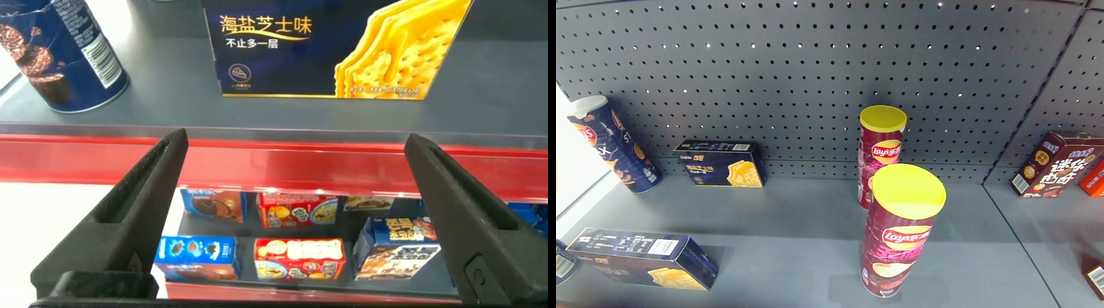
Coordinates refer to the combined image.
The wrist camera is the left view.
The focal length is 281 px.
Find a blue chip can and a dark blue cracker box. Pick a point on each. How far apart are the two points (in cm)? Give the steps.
Blue chip can: at (70, 51), depth ≈ 17.6 cm
Dark blue cracker box: at (333, 47), depth ≈ 17.7 cm
Difference in the image plane ≈ 16.7 cm
Depth difference = 17.7 − 17.6 = 0.1 cm
Distance = √(difference in the image plane² + depth difference²) = √(16.7² + 0.1²) = 16.7 cm
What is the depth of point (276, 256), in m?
0.435
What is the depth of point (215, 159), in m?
0.192
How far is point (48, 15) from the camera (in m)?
0.160
